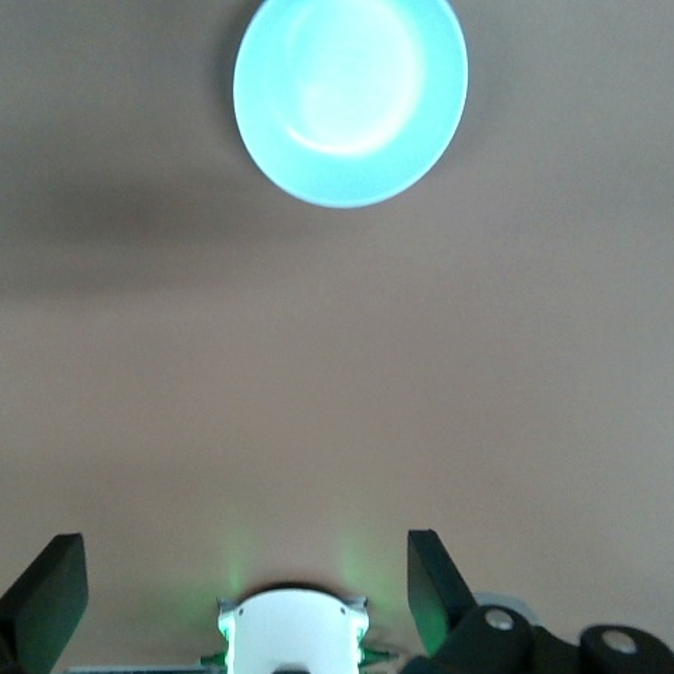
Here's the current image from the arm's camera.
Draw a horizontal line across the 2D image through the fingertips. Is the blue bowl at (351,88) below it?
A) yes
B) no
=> B
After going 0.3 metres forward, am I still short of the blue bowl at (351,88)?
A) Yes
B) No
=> B
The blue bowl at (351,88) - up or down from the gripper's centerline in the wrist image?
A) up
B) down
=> A
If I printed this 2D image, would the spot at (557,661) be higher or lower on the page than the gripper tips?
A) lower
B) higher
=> A
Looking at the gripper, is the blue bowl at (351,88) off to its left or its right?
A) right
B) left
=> A
